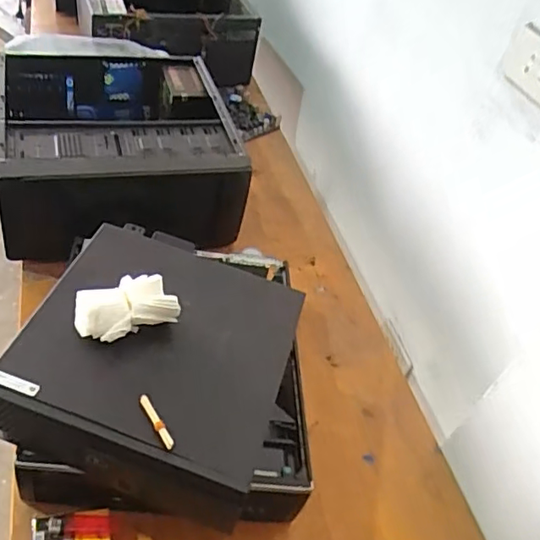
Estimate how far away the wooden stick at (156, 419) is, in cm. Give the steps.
Endpoints: (142, 394), (172, 450)
Actual span ~ 6.2 cm
Span in the image = sqrt((172 - 142)**2 + (450 - 394)**2) = 64 px
Focal length ~ 570 px
Distance = focal length * actual span / span in the image = 570 * 6.2 / 64 = 55.2 cm
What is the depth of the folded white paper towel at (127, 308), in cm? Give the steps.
Endpoints: (74, 327), (176, 296)
Actual span ~ 11.8 cm
Span in the image = sqrt((176 - 74)**2 + (327 - 296)**2) = 107 px
Distance = focal length * actual span / span in the image = 570 * 11.8 / 107 = 62.9 cm
